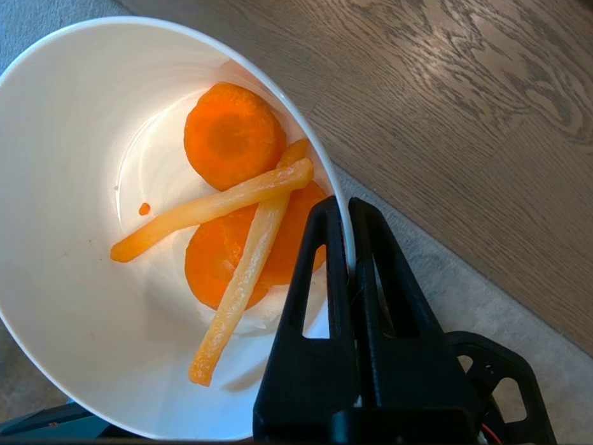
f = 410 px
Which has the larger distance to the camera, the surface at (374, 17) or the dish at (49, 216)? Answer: the surface at (374, 17)
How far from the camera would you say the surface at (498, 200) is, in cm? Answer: about 73.5 centimetres
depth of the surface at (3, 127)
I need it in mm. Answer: about 134 millimetres
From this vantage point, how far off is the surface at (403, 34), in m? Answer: about 0.683 metres
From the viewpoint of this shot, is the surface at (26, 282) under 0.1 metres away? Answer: no
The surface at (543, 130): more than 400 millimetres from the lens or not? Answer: yes
